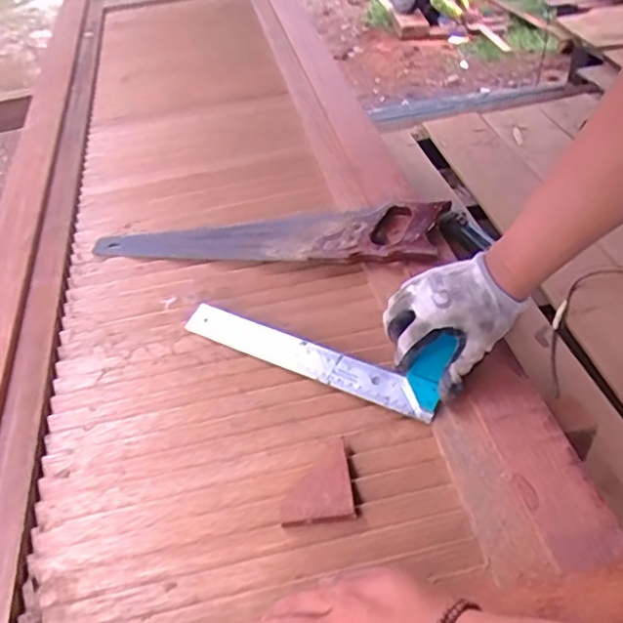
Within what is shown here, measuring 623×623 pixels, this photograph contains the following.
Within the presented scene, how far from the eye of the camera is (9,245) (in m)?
0.766

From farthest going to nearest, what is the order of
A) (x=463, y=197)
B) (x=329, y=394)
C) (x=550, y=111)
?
(x=550, y=111)
(x=463, y=197)
(x=329, y=394)

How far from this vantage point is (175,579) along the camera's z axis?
1.648ft

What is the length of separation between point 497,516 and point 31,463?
43.2cm

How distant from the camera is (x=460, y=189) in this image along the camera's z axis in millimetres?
1778

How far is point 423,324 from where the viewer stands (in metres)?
0.568

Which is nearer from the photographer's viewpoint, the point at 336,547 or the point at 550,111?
the point at 336,547

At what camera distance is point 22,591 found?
498 mm

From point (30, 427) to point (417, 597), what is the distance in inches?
16.45

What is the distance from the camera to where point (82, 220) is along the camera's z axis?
865mm

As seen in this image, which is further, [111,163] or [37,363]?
[111,163]

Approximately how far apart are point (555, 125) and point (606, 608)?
1.797 metres

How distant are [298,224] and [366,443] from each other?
347 mm

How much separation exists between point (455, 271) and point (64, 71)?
108.6cm

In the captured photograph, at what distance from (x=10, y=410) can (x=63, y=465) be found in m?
0.089

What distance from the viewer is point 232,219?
852 millimetres

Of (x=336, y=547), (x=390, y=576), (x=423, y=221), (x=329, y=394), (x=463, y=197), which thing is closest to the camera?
(x=390, y=576)

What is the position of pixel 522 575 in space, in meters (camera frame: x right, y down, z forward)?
(0.164, 0.205, 0.471)

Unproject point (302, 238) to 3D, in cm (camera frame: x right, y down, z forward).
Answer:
(-1.2, -9.4, 78.8)

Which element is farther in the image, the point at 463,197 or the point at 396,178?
the point at 463,197

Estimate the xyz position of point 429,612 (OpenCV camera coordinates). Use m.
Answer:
(0.076, 0.194, 0.391)

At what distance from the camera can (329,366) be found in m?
0.637

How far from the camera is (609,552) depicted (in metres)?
0.465
